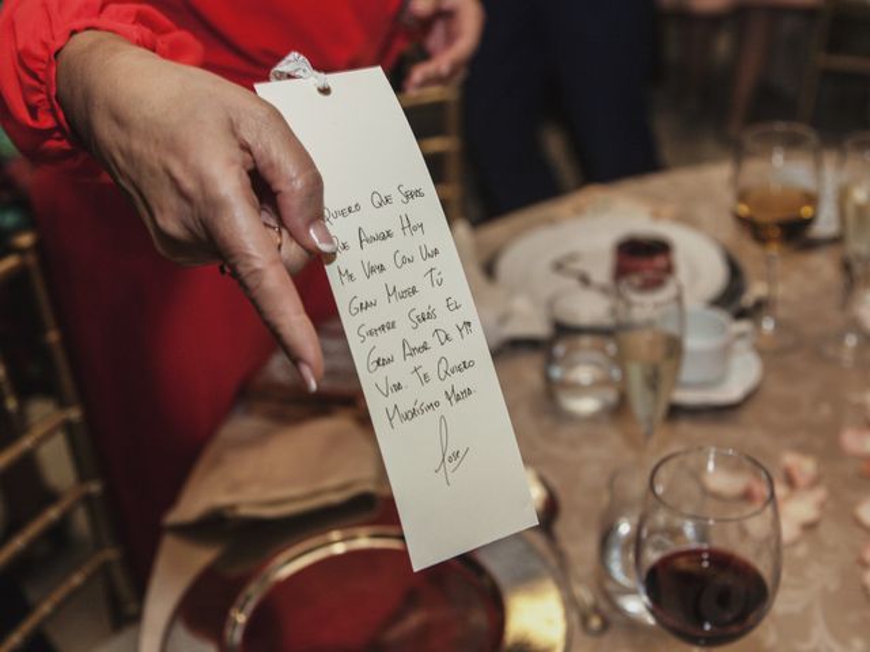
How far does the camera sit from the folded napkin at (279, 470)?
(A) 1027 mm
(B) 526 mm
A
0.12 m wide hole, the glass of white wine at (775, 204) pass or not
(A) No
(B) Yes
B
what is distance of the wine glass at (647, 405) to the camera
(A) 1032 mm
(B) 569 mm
A
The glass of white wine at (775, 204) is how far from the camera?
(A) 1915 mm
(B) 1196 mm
B
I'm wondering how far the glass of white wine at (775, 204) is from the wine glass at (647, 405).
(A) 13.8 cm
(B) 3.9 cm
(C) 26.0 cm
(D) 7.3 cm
C
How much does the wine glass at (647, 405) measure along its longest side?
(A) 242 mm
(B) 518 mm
A
